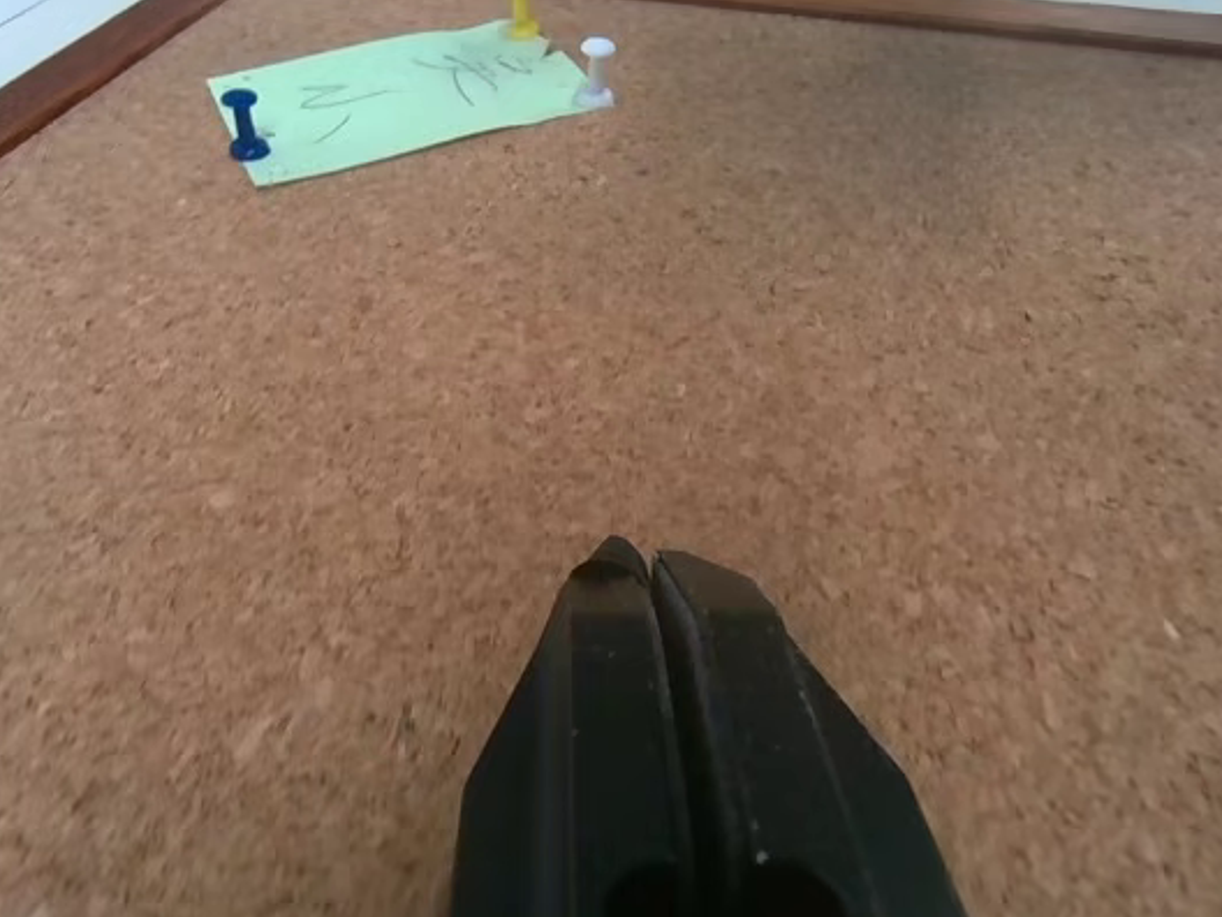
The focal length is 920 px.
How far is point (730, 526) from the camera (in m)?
0.116
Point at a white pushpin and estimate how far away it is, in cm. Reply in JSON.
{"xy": [595, 96], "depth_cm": 19.3}
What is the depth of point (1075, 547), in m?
0.112
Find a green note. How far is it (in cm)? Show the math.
Pixel: (378, 100)
Opposite edges: (257, 129), (566, 57)
Span in pixels = sqrt((566 - 257)^2 + (129 - 57)^2) = 317 px
Actual span: about 7.0 cm
Depth = focal length * actual span / span in pixels = 920 * 7.0 / 317 = 20.3 cm
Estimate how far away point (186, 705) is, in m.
0.102
